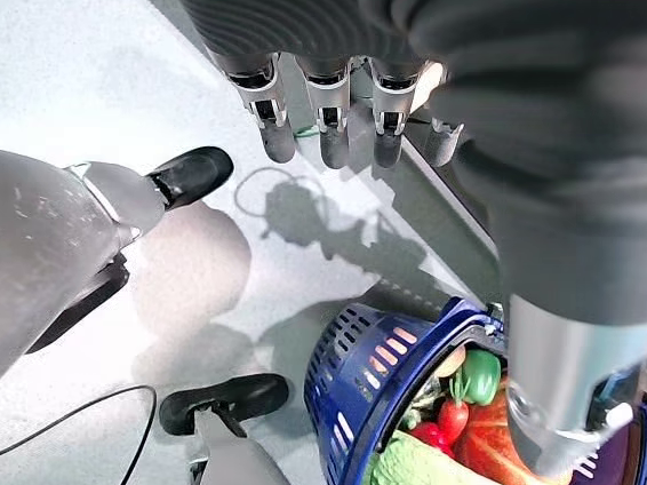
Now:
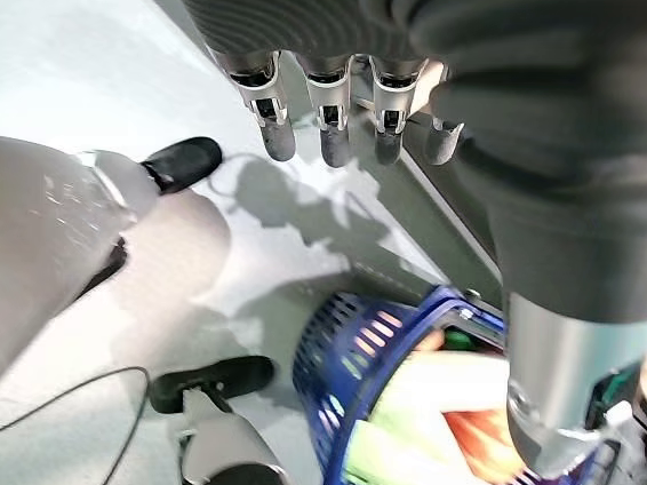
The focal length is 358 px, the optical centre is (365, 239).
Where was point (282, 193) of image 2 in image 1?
[295, 204]
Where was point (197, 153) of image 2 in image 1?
[204, 163]
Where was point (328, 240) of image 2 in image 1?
[345, 251]
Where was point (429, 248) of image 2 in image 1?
[450, 259]
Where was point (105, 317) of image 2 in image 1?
[115, 334]
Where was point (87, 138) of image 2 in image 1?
[97, 152]
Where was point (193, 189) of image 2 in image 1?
[206, 201]
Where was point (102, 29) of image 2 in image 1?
[112, 42]
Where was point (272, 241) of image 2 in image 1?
[285, 254]
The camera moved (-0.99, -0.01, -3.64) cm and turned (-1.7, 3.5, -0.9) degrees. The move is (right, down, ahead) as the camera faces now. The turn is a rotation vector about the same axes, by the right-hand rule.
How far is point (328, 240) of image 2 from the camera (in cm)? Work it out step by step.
In image 1: (345, 251)
Lens distortion: small
Without the rotation = (345, 251) rotated by (1.7, -3.5, 0.9) degrees = (323, 240)
Parallax in x = 323 - 328 = -5 px, too small to triangulate
Depth ≈ 72.5 cm
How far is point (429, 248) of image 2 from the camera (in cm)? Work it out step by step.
In image 1: (450, 259)
Lens distortion: small
Without the rotation = (450, 259) rotated by (1.7, -3.5, 0.9) degrees = (427, 249)
Parallax in x = 427 - 429 = -2 px, too small to triangulate
Depth ≈ 81.6 cm
